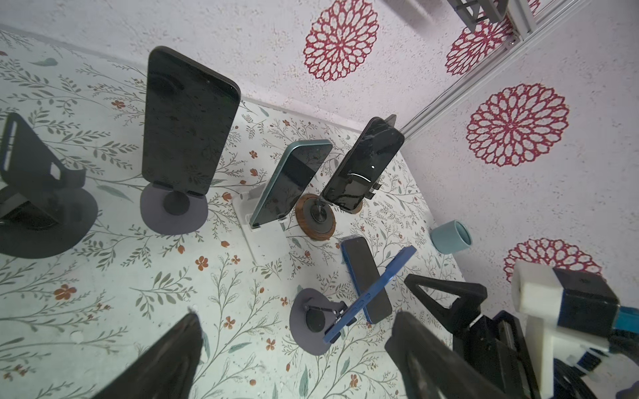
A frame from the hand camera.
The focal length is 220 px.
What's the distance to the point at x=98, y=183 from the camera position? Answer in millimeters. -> Approximately 275 mm.
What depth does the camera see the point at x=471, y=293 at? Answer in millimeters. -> The camera is 246 mm from the point at x=471, y=293.
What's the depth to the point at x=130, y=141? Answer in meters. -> 0.319 m, roughly.
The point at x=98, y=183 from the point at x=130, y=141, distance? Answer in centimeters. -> Close to 7.3 cm.
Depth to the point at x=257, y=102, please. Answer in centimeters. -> Somewhere near 52.9 cm.
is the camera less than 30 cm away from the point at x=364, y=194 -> No
